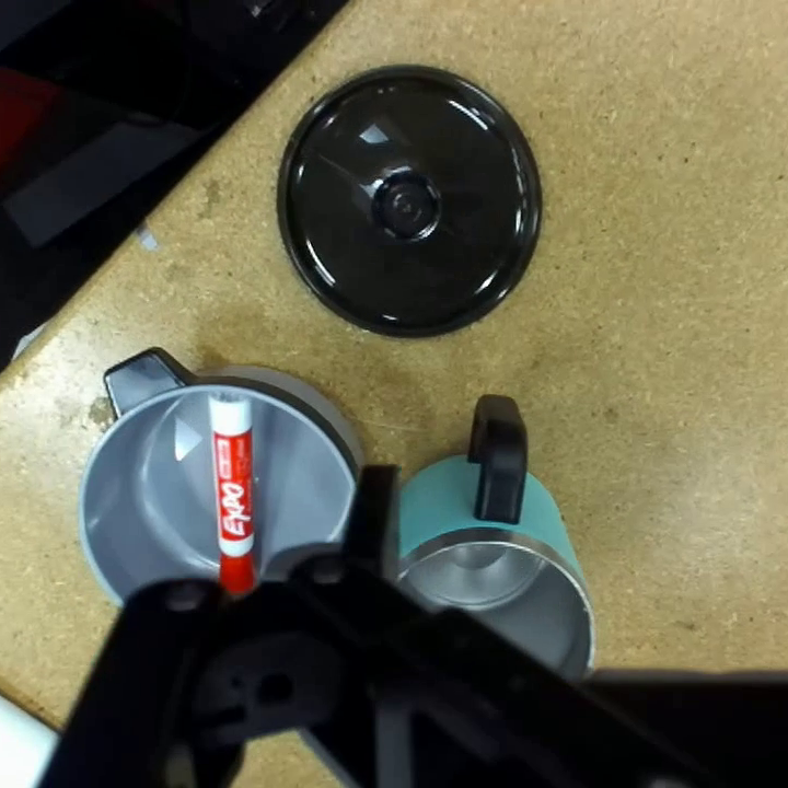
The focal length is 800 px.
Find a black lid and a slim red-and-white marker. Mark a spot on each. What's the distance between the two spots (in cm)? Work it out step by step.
Black lid: at (410, 178), depth: about 36.2 cm
Slim red-and-white marker: at (231, 412), depth: about 36.0 cm
Difference in the image plane: about 13.2 cm
Depth difference = 36.2 - 36.0 = 0.2 cm
Straight-line distance = sqrt(difference in the image plane^2 + depth difference^2) = sqrt(13.2^2 + 0.2^2) = 13.2 cm
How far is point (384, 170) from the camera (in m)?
0.367
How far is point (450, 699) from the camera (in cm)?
8.4
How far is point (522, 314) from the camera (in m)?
0.397
